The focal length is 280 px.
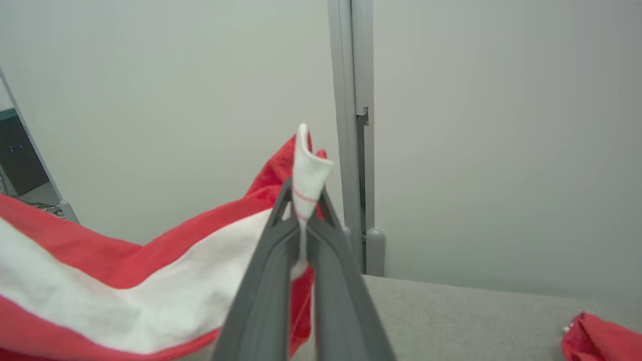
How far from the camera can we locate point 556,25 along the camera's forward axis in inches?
14.79

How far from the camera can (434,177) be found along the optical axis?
524 millimetres

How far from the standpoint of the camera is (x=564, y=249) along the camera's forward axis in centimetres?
52.1

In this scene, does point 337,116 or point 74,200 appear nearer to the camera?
point 337,116

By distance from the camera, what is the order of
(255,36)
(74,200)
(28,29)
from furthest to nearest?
(74,200) → (28,29) → (255,36)

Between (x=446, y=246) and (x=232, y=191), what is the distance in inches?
19.43

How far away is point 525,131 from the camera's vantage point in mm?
448

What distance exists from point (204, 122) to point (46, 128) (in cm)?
60.1

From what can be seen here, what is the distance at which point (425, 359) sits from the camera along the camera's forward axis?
0.783ft

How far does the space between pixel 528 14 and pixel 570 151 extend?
22.3 centimetres

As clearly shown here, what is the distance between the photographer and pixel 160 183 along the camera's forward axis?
28.58 inches

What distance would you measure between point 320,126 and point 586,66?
41.0 centimetres

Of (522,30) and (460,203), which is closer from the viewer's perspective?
(522,30)

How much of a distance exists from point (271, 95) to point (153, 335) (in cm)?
48.9

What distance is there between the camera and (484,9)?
0.388 m

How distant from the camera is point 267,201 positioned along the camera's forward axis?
0.115 metres

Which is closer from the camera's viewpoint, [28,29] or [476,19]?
[476,19]

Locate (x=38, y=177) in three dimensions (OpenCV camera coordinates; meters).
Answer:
(-1.855, -0.016, 1.649)

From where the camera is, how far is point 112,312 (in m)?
0.100

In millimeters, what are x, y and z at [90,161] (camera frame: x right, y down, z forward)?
(-691, -56, 772)

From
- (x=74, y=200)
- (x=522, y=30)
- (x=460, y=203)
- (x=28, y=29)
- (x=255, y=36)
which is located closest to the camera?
(x=522, y=30)

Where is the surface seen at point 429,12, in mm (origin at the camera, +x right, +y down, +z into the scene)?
(163, -252, 406)

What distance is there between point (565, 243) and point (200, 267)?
2.119 feet
